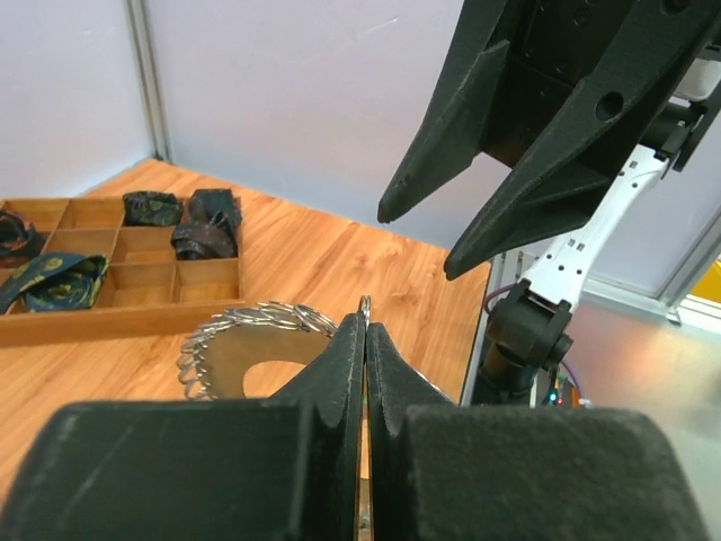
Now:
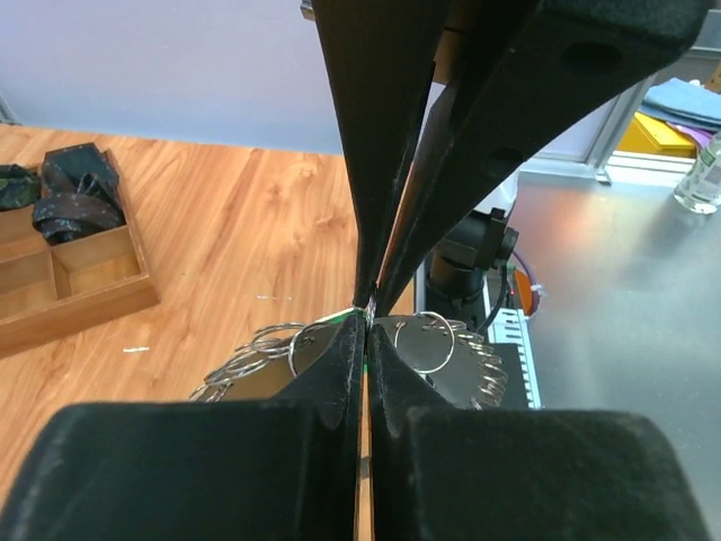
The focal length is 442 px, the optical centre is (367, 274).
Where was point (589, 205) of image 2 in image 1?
[654, 340]
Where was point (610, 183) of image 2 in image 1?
[679, 323]
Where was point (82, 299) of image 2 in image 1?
[189, 307]
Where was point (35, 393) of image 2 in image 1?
[130, 373]
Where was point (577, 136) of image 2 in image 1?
[652, 272]
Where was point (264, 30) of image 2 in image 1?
[386, 131]
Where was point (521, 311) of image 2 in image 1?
hidden
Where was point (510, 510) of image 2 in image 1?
on the gripper
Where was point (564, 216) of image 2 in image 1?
[626, 344]
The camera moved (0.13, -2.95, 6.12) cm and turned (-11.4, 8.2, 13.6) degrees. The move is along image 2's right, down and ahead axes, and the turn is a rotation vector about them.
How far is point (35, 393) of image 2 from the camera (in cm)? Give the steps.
In image 1: (130, 373)
Lens distortion: small
Corrected for the turn = (130, 373) rotated by (11.4, -8.2, -13.6) degrees = (75, 351)
Parallax in y = 351 - 393 = -42 px
Pixels from centre = 351 - 274 = 77 px
Depth = (focal length * move down - pixels from centre * move ahead) / parallax = (442 * (-2.95) - 77 * 6.12) / (-42) = (-1303.9 - 471.24) / (-42) = -1775.14 / (-42) = 42.3 cm
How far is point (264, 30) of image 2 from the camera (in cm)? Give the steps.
In image 1: (386, 131)
Lens distortion: small
Corrected for the turn = (386, 131) rotated by (11.4, -8.2, -13.6) degrees = (273, 32)
Parallax in x = 273 - 264 = 9 px, too small to triangulate
Depth by eye ≈ 62.0 cm
